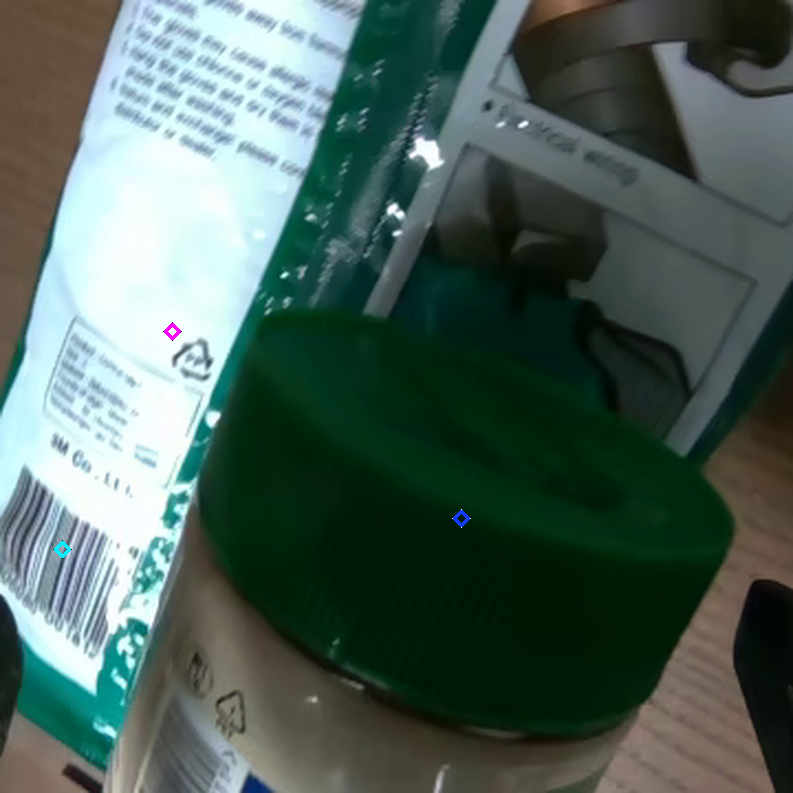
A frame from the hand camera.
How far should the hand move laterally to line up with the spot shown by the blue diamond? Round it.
Right 1 centimetre.
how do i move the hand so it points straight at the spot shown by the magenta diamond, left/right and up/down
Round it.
Left 4 centimetres, up 2 centimetres.
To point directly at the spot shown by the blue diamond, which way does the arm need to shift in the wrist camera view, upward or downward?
Up.
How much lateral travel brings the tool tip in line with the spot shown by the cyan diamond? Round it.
Left 7 centimetres.
